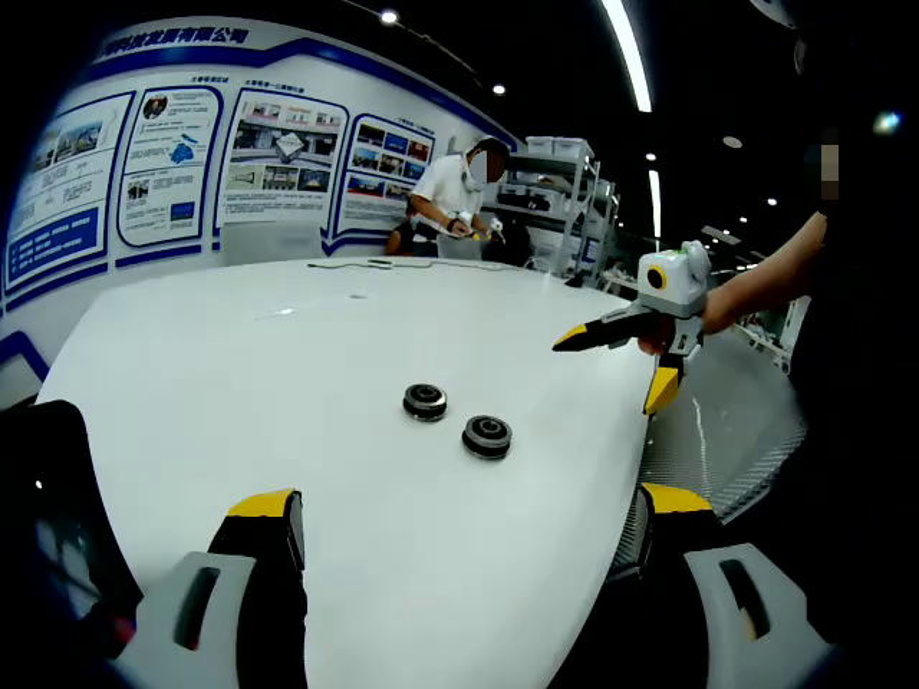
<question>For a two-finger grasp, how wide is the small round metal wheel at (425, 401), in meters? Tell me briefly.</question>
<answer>Just about 0.040 meters.</answer>
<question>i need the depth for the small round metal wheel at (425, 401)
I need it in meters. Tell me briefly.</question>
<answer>Roughly 0.285 meters.</answer>
